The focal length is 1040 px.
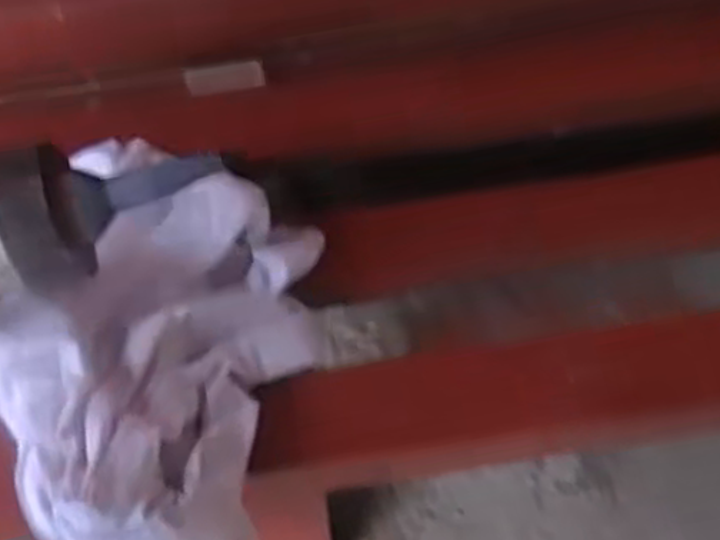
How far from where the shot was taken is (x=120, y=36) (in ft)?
2.079

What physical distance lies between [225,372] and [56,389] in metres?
0.084

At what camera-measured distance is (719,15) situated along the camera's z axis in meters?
0.666

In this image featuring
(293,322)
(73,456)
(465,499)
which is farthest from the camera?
(465,499)

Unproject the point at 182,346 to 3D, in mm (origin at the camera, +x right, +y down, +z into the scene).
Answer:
(-87, 37, 504)

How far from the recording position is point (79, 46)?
2.065ft

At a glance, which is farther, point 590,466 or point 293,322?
point 590,466

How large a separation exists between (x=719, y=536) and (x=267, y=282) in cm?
56.9

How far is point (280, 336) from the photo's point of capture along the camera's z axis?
535 mm

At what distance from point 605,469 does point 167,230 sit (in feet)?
1.793

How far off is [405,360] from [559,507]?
43.5 centimetres

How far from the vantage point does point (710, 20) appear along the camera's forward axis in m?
0.664

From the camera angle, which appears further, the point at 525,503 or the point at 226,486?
the point at 525,503

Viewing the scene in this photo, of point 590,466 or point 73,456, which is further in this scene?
point 590,466

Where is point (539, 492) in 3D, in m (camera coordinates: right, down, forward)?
(0.155, 0.194, 0.924)

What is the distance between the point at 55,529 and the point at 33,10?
0.330 m

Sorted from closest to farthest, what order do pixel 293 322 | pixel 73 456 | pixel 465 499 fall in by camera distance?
pixel 73 456
pixel 293 322
pixel 465 499

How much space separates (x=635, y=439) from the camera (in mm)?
574

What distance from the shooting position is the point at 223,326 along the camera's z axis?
518 millimetres

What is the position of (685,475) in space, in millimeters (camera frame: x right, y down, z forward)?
(280, 177, 923)

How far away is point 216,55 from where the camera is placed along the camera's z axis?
640 millimetres

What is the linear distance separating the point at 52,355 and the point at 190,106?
0.223m

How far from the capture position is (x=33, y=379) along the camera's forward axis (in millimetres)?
477
